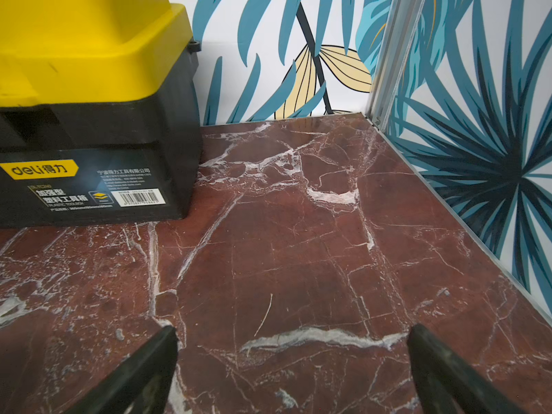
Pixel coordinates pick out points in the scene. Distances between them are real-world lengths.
Query: What's the as-the-crow-flies distance from the point at (x=485, y=280) to the point at (x=215, y=136)? No need to be exact.
Result: Roughly 38cm.
Query: Estimate depth: the point at (x=22, y=94). No need to be exact.
Result: Roughly 15cm.
Query: Is the point at (x=215, y=136) in front of the point at (x=244, y=278), as seen from the camera?
Result: No.
